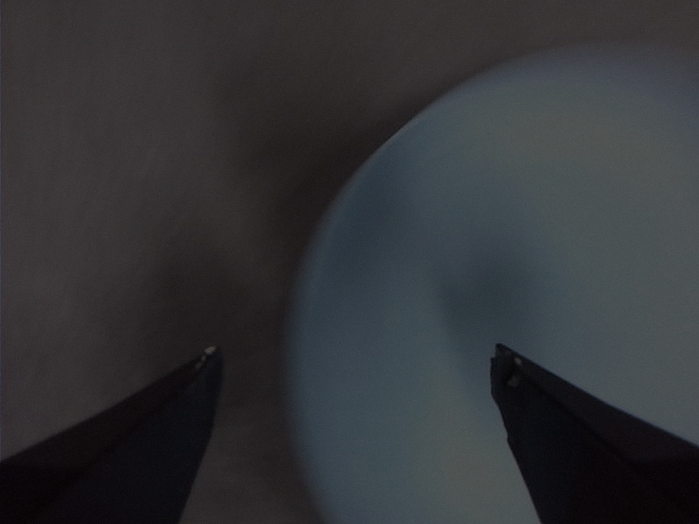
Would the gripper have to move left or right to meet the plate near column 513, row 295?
right
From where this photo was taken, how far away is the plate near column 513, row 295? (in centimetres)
about 20.5 centimetres
